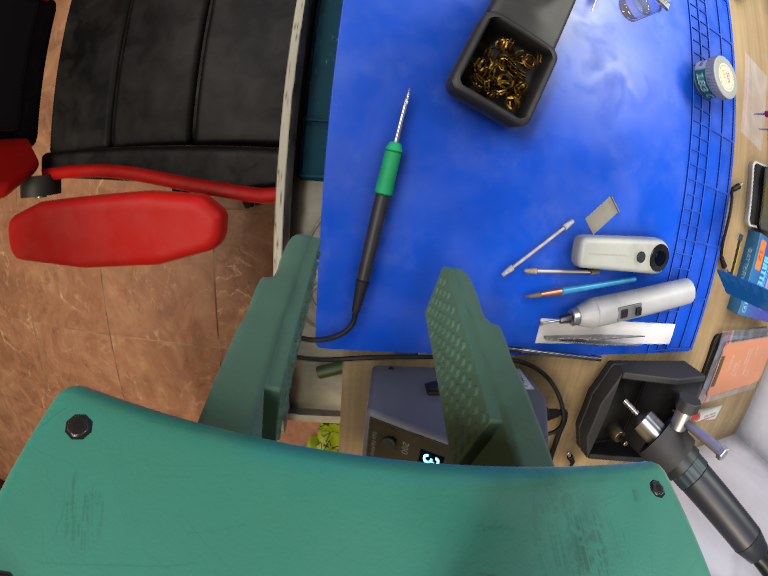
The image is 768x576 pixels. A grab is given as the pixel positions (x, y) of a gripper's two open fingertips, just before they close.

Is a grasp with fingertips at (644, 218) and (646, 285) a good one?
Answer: No

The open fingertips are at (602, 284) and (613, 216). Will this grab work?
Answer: Yes

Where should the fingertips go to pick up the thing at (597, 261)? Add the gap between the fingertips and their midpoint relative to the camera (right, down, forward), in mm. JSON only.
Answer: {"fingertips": [[614, 281], [622, 222]], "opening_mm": 50, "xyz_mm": [195, -30, 269]}

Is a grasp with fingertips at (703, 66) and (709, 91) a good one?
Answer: No

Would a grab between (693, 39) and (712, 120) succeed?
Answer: Yes

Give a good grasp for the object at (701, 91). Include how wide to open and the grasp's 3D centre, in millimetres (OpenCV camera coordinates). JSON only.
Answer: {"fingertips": [[697, 47], [714, 111]], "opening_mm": 63, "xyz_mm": [305, -197, 222]}

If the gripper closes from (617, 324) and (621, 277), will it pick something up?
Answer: Yes

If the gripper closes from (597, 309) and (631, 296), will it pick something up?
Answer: No

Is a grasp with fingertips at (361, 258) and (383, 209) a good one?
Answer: No

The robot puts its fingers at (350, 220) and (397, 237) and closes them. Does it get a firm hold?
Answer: Yes

